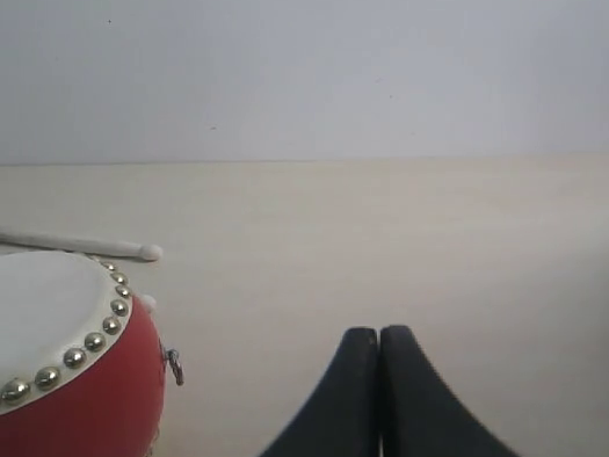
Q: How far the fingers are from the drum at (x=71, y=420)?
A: Around 0.204 m.
